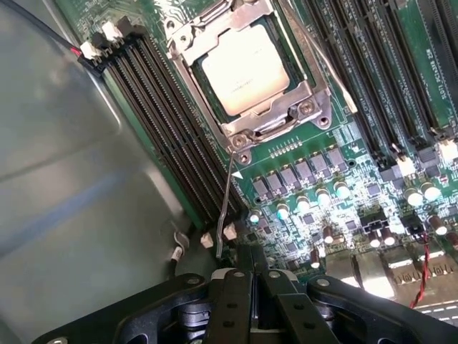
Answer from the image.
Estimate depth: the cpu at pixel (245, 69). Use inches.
6.4 inches.
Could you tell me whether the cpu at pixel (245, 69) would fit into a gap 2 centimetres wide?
no
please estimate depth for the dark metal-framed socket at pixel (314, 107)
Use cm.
Depth: 16.2 centimetres.
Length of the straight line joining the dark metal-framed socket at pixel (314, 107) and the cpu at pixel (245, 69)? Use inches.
My estimate is 1.8 inches.
